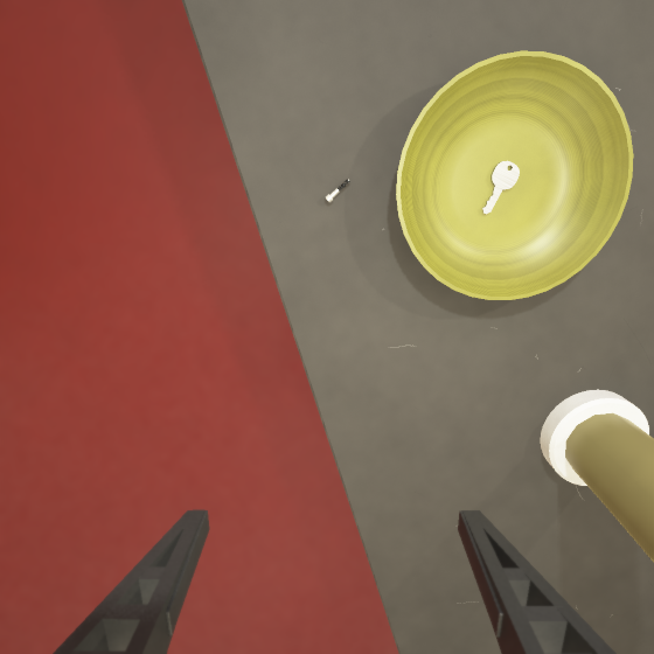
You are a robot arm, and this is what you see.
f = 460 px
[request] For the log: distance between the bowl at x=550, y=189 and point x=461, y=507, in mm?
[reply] Approximately 301 mm
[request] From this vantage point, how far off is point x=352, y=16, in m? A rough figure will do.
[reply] Approximately 0.32 m
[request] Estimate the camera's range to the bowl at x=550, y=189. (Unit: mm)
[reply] Approximately 353 mm
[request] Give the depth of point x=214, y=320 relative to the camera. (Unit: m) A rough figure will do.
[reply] Approximately 1.27 m
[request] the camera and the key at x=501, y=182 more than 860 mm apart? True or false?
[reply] False
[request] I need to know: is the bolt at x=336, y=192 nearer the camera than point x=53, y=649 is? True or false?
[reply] True
